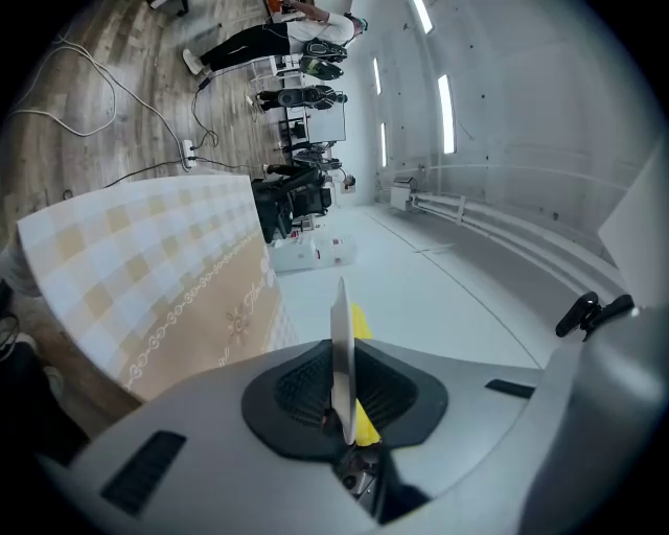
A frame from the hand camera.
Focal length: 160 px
[INFO] the spot at pixel (431,156) depth from viewpoint: 2.6 m
[INFO] the spot at pixel (332,230) depth from viewpoint: 2.9 m
[INFO] the spot at pixel (206,166) depth from viewpoint: 1.1 m
